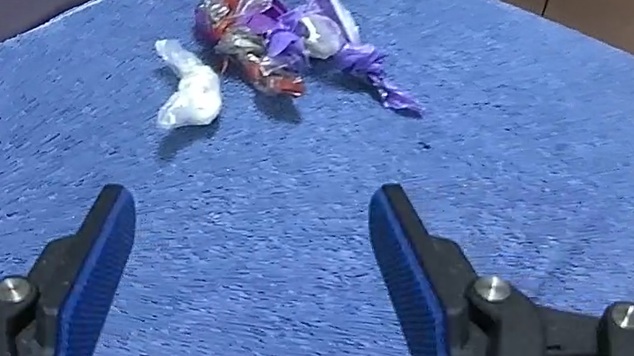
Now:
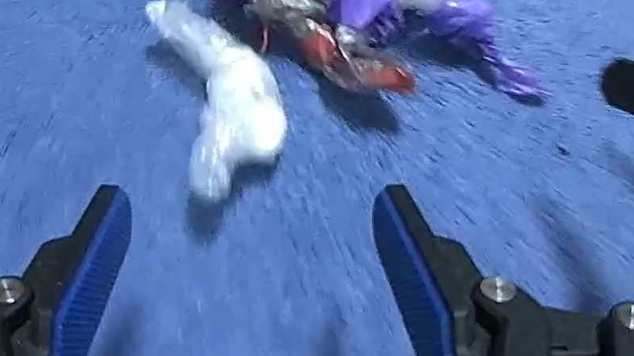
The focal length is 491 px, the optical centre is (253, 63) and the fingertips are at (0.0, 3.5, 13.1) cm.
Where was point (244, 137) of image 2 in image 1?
[190, 108]
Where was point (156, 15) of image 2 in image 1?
[160, 48]
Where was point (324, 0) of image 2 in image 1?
[262, 43]
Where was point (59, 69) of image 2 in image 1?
[100, 78]
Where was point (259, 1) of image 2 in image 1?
[222, 43]
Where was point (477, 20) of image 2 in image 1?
[366, 57]
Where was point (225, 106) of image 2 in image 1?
[181, 93]
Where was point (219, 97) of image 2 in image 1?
[180, 89]
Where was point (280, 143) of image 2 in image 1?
[214, 115]
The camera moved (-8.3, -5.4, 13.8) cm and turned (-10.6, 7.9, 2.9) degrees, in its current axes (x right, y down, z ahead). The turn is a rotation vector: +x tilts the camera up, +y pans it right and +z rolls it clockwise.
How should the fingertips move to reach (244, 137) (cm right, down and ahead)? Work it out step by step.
Same point in image 1: (190, 108)
Lens distortion: small
Without the rotation = (190, 108) rotated by (10.6, -7.9, -2.9) degrees = (119, 22)
Shift in x = 119 - 244 = -125 px
Pixels from centre = 119 - 253 = -134 px
Depth = (focal length · move right - pixels from centre · move ahead) / shift = (491 · (-8.3) - (-134) · 13.8) / (-125) = (-4075.3 - (-1849.2)) / (-125) = -2226.1 / (-125) = 17.8 cm
Right of the camera = (x - centre x) · depth / focal length = (244 - 253) · 17.8 / 491 = -0.3 cm
Down from the camera = (y - centre y) · depth / focal length = (137 - 63) · 17.8 / 491 = 2.7 cm
Offset = (right, down, depth) - fingertips = (-0.3, 2.7, 17.8) - (0.0, 3.5, 13.1) = (-0.3, -0.8, 4.7) cm
Would the fingertips close on that exact spot? no
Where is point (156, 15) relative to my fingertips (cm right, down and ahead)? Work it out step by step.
Same point in image 1: (160, 48)
Lens distortion: small
Without the rotation = (160, 48) rotated by (10.6, -7.9, -2.9) degrees = (81, -40)
Shift in x = 81 - 156 = -75 px
Pixels from centre = 81 - 253 = -172 px
Depth = (focal length · move right - pixels from centre · move ahead) / shift = (491 · (-8.3) - (-172) · 13.8) / (-75) = (-4075.3 - (-2373.6)) / (-75) = -1701.7 / (-75) = 22.7 cm
Right of the camera = (x - centre x) · depth / focal length = (156 - 253) · 22.7 / 491 = -4.5 cm
Down from the camera = (y - centre y) · depth / focal length = (15 - 63) · 22.7 / 491 = -2.2 cm
Offset = (right, down, depth) - fingertips = (-4.5, -2.2, 22.7) - (0.0, 3.5, 13.1) = (-4.5, -5.7, 9.6) cm
Would the fingertips close on that exact spot? no
